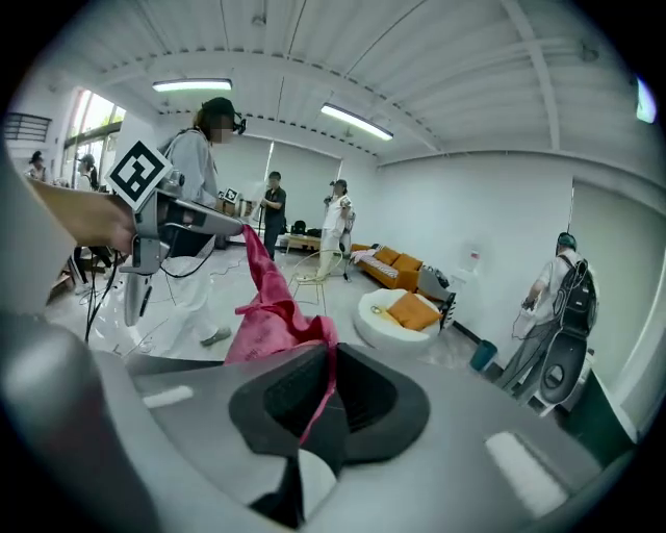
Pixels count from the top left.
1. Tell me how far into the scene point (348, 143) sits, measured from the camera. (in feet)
11ft
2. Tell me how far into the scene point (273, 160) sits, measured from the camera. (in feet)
10ft
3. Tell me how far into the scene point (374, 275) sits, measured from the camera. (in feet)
10ft
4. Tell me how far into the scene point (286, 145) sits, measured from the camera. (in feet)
10ft
